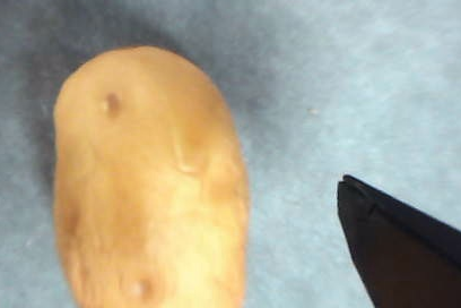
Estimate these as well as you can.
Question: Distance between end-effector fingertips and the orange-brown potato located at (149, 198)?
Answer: The gap between the jaw tips and the orange-brown potato located at (149, 198) is about 0.4 cm.

